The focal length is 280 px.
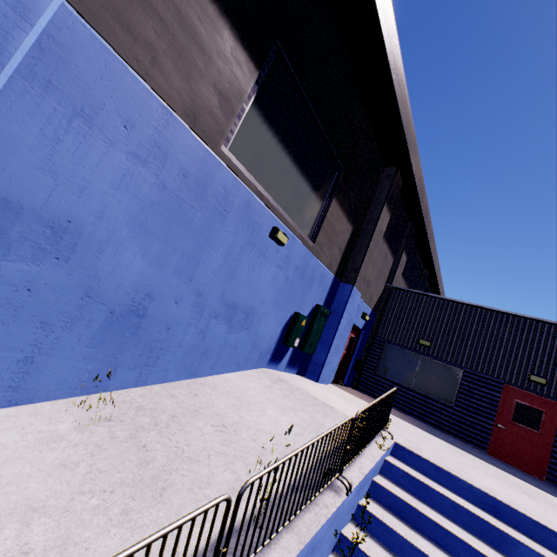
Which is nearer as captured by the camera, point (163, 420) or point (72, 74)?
point (72, 74)

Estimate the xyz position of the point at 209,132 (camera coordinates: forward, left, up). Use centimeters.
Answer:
(486, 121, 254)

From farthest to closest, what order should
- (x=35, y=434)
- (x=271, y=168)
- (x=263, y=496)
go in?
(x=271, y=168) > (x=35, y=434) > (x=263, y=496)

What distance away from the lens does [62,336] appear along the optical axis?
3.83 metres

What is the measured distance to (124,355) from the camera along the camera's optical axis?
454cm

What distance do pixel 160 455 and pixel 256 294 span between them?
12.6 feet

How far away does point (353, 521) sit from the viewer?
405 cm

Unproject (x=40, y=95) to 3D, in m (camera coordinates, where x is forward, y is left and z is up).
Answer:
(3.17, 2.71, 2.08)

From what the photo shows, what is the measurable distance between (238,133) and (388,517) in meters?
6.93

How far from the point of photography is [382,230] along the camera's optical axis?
1077 centimetres

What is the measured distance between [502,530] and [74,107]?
8.05 meters

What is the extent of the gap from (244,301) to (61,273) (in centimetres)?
350

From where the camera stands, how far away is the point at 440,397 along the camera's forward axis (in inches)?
427

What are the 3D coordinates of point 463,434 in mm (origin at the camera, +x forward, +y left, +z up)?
(10008, -6646, -5614)

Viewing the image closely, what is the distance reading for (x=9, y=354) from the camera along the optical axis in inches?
135

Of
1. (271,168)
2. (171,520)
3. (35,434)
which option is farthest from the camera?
(271,168)

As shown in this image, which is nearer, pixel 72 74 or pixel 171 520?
pixel 171 520

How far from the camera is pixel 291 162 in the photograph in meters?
6.87

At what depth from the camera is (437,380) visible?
437 inches

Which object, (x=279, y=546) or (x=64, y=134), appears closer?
(x=279, y=546)

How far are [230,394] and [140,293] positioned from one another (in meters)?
2.61

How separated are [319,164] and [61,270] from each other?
652 centimetres

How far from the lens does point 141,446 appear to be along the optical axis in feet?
11.4
